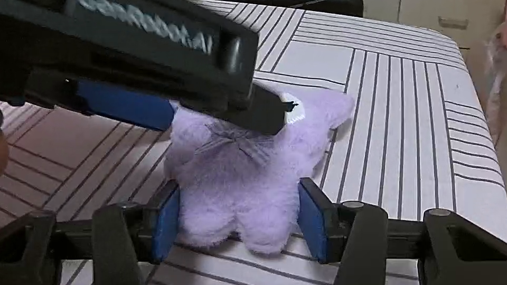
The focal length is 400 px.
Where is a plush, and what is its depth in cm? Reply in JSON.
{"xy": [240, 189], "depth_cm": 15.1}
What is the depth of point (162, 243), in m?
0.11
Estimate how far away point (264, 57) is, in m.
0.30
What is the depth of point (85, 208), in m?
0.18
